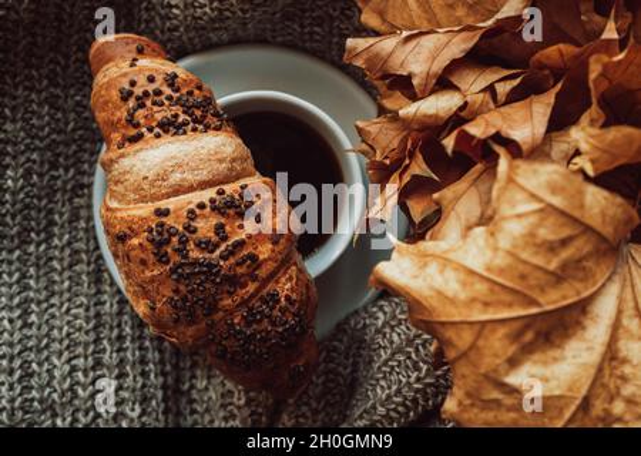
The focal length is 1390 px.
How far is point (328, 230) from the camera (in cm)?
64.5
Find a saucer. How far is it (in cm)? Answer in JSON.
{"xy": [318, 93], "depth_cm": 65.8}
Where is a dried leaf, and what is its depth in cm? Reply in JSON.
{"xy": [410, 54], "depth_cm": 54.3}
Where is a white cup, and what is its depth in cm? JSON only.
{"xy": [336, 147], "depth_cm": 63.3}
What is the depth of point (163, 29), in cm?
64.8
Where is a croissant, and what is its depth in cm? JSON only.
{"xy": [195, 223], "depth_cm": 58.1}
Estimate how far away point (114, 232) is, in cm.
58.7
